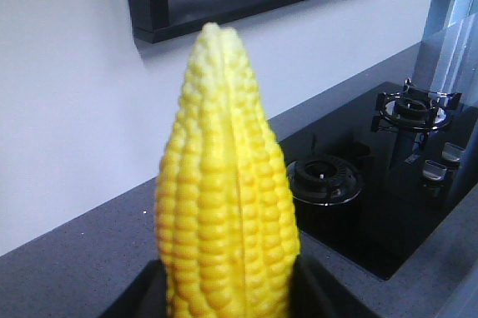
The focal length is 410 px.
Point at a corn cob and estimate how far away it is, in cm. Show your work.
Position in the image: (228, 240)
Endpoints: (156, 212), (293, 210)
Size in the image = √((293 - 156)² + (212 - 210)²) = 137 px
True size ≈ 3.7 cm
Distance from the camera = focal length · true size / size in the image = 410 · 3.7 / 137 = 11.1 cm
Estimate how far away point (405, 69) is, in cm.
125.0
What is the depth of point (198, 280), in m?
0.104
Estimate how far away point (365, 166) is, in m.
0.837
